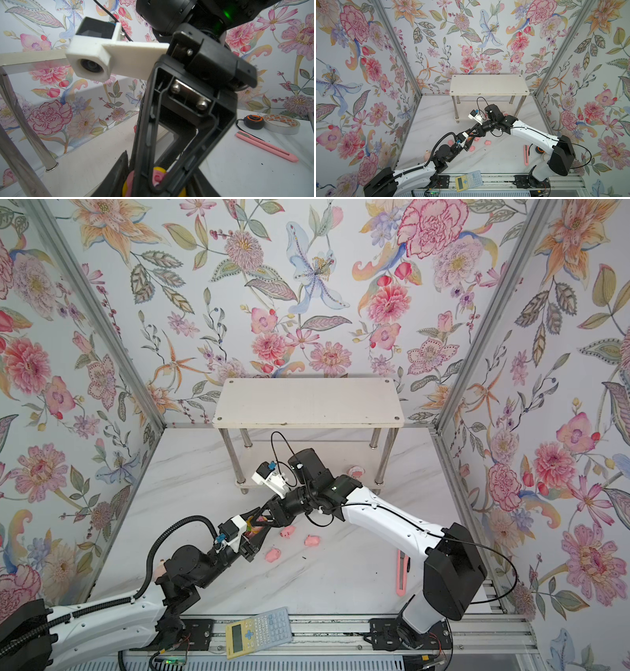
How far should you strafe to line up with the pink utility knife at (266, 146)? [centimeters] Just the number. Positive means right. 34.6
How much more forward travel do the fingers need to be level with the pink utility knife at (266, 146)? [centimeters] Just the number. 17.1
